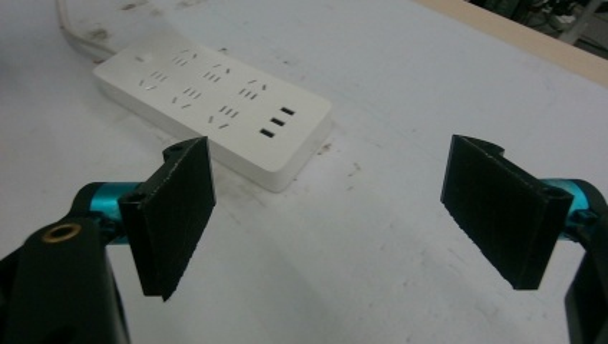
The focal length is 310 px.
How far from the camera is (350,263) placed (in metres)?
0.216

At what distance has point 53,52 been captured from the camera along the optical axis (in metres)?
0.351

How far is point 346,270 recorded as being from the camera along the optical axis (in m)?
0.213

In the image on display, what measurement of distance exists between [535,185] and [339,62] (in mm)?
291

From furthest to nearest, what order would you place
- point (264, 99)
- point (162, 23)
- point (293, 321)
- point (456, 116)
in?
point (162, 23) → point (456, 116) → point (264, 99) → point (293, 321)

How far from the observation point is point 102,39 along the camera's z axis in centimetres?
36.5

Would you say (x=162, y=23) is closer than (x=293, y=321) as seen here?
No

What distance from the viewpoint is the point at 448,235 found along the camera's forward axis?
22.6 cm

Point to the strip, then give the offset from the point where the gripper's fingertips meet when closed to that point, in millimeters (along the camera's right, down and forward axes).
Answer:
[215, 108], offset (-82, -59, 147)

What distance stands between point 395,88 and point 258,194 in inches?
6.99

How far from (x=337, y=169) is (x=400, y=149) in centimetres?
6.0

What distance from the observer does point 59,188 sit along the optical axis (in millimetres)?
250

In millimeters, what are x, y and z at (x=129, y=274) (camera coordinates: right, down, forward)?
(-119, 70, 211)

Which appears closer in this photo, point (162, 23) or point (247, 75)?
point (247, 75)

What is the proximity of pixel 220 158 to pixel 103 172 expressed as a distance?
99mm

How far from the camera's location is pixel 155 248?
75 millimetres

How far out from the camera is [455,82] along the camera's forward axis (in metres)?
0.320

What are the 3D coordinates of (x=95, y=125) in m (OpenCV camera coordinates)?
(-0.194, -0.043, 0.288)
